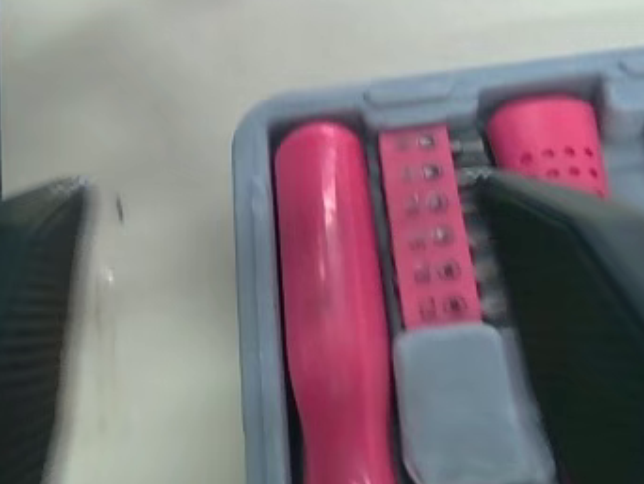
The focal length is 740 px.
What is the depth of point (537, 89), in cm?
17.1
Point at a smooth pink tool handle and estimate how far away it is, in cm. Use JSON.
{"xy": [338, 336], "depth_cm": 15.5}
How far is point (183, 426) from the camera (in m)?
0.17
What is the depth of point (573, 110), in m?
0.17
